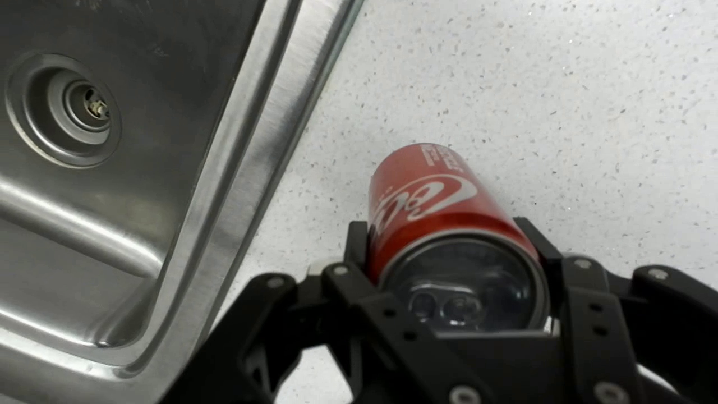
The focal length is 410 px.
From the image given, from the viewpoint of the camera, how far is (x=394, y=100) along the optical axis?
258 mm

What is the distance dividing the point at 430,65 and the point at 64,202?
0.39 metres

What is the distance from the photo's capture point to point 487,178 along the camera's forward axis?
0.903 feet

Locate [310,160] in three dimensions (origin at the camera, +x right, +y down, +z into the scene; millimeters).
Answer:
(-34, -28, 277)

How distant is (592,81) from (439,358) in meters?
0.23

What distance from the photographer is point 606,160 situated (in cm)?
26.4

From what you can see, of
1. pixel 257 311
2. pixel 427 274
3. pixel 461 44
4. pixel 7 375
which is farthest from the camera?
pixel 7 375

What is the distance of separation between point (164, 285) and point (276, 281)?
25.6cm

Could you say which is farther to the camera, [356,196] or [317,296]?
[356,196]

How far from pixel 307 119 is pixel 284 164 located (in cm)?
3.4

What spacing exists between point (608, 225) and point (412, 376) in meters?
0.26

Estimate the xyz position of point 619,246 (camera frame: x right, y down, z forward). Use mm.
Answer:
(181, 31, 289)

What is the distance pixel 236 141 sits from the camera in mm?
268

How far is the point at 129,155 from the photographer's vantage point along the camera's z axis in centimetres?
41.4

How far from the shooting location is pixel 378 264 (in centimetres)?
13.1

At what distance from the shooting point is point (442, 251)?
12.9 centimetres

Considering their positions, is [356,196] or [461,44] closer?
[461,44]

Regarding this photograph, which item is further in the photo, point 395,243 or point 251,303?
point 395,243

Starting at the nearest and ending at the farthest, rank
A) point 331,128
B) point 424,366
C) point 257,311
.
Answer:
point 424,366 < point 257,311 < point 331,128

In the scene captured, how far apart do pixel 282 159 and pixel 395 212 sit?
14.2 cm

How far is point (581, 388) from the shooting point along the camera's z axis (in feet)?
0.24

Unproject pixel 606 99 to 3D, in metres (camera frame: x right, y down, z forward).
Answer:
(0.148, -0.062, 0.249)

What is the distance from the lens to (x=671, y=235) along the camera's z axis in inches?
11.12
